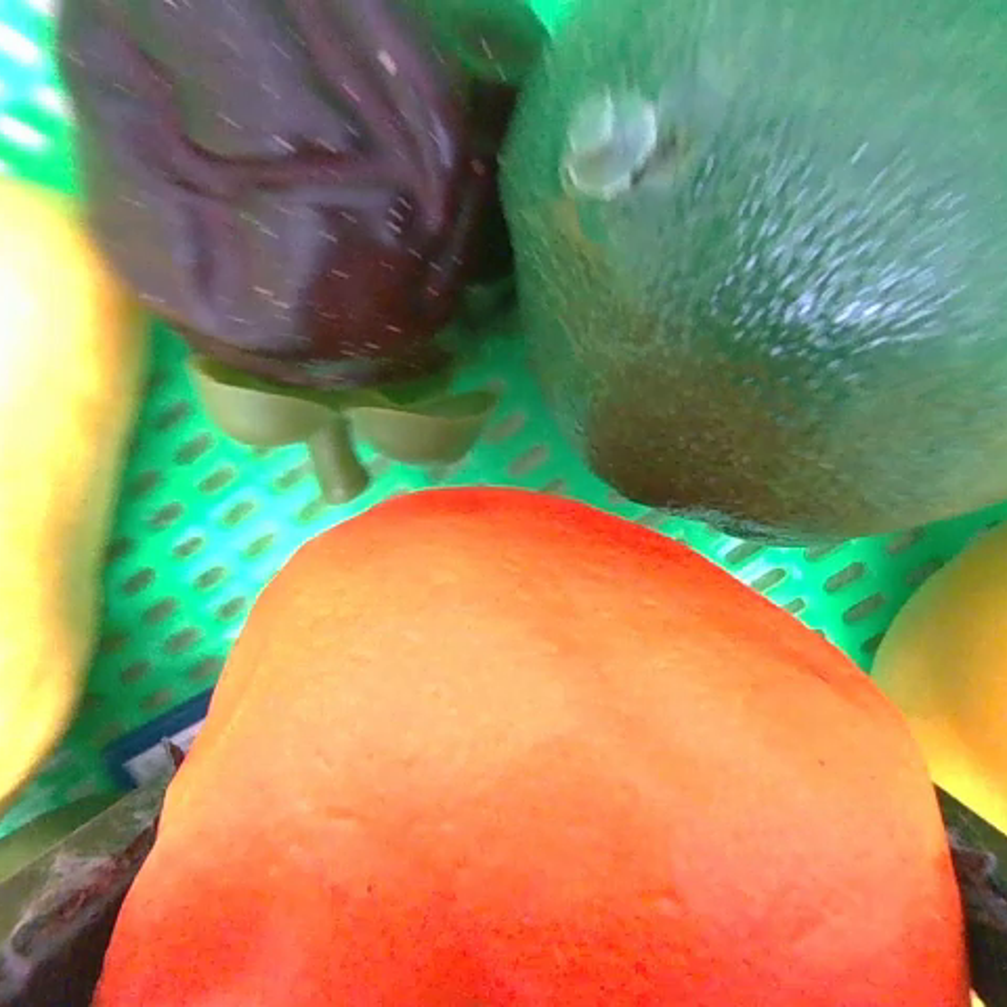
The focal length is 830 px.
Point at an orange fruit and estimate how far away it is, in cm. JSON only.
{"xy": [515, 756], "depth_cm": 6.4}
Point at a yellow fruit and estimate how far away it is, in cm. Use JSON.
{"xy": [7, 330], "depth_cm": 10.1}
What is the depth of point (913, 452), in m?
0.072
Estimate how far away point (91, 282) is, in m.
0.105
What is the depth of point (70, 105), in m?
0.086
